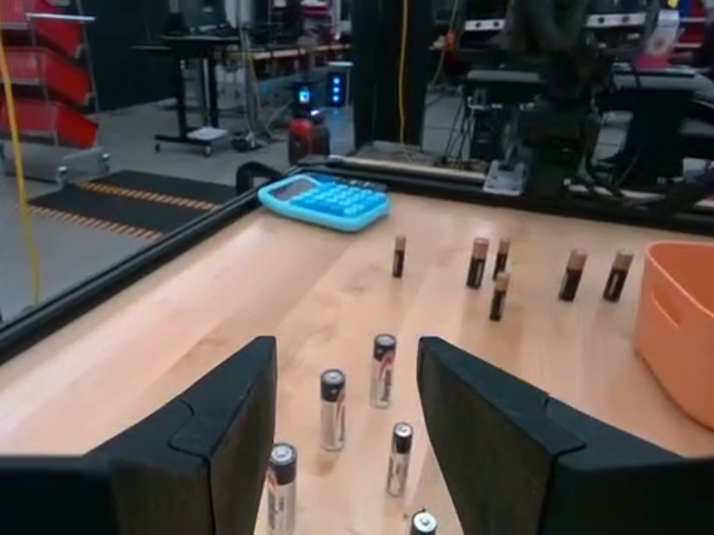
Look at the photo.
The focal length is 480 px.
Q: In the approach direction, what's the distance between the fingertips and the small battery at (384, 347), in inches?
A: 6.7 in
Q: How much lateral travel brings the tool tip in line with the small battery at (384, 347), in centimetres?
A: right by 3.3 cm
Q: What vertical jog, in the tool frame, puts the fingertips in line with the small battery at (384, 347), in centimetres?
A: down by 9.1 cm
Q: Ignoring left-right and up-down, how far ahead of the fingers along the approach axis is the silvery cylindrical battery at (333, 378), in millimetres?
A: 136 mm
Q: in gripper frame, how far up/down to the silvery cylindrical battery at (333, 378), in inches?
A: down by 3.6 in
